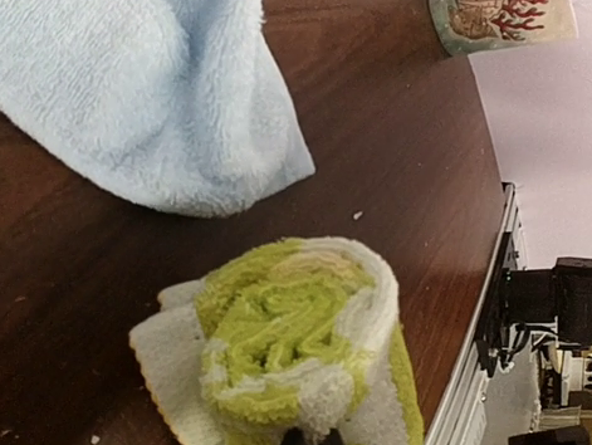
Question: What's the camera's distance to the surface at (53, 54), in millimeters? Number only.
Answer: 99

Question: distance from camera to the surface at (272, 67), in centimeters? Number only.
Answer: 17

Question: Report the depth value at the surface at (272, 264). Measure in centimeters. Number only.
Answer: 11

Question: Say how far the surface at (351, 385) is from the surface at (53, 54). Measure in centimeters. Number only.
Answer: 11

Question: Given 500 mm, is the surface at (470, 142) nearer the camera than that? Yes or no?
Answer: Yes.

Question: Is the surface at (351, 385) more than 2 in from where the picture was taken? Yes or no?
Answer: Yes.

